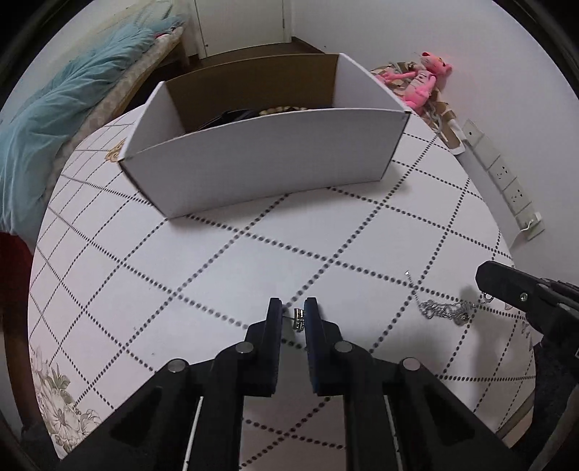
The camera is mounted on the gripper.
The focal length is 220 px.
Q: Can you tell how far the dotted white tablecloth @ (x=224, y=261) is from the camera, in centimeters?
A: 14.3 cm
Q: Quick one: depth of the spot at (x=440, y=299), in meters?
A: 0.128 m
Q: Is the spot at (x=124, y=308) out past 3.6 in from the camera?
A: yes
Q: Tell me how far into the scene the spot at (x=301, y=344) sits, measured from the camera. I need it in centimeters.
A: 12.1 cm
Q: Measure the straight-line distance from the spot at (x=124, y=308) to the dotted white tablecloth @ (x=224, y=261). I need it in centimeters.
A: 9.0 cm
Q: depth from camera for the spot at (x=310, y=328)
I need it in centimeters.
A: 9.5 cm
